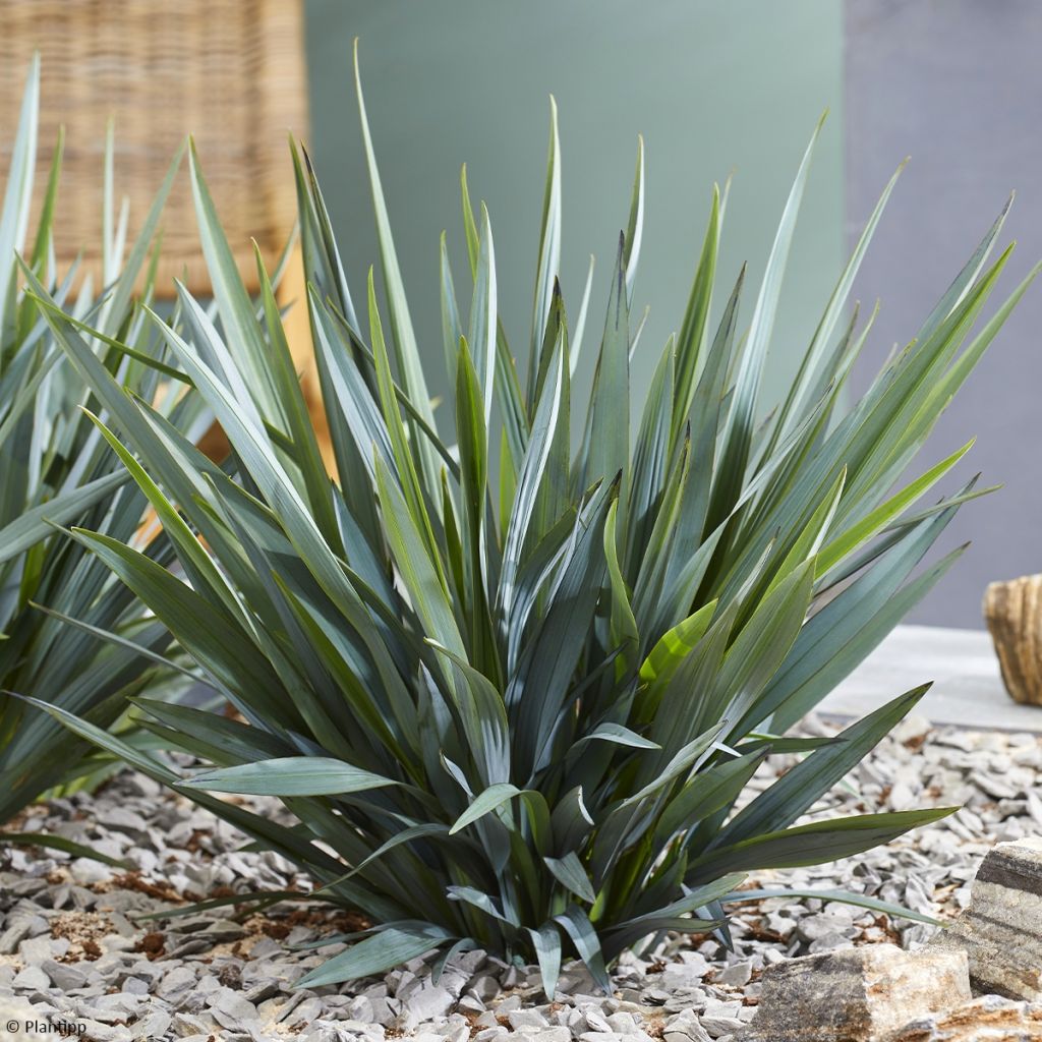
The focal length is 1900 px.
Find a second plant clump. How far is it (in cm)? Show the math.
Pixel: (529, 583)
Edge pixels: (41, 707), (952, 555)
Size in the image = √((952 − 41)² + (707 − 555)²) = 924 px
Physical size ≈ 65.0 cm
Distance = focal length × physical size / size in the image = 1900 × 65.0 / 924 = 133.7 cm
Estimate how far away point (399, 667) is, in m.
1.330
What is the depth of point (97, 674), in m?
1.553
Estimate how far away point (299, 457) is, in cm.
136.5
